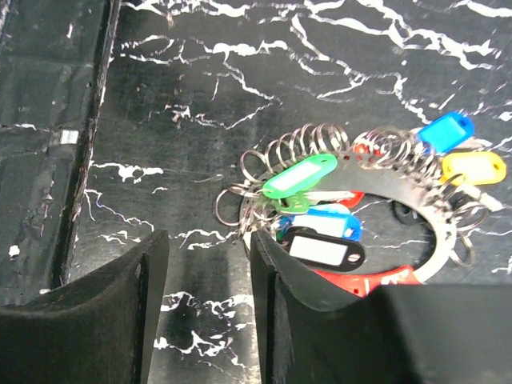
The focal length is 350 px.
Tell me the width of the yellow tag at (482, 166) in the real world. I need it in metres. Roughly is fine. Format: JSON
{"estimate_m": 0.02}

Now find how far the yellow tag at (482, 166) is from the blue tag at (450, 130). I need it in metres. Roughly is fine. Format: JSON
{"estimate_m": 0.03}

